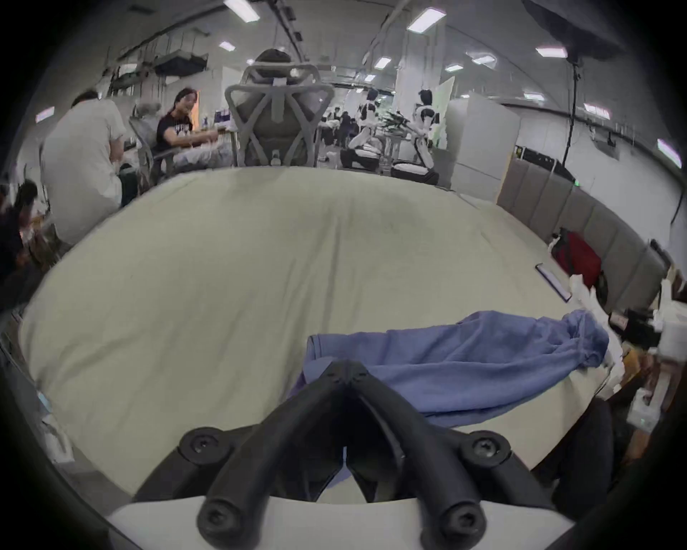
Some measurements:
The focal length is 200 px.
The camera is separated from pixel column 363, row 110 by one hundred seven inches.
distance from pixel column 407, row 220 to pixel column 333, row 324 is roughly sixteen inches
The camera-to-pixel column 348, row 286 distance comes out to eleven inches.
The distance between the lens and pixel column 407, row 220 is twenty inches.
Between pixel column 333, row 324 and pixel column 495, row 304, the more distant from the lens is pixel column 495, row 304.
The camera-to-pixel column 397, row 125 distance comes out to ninety-five inches.
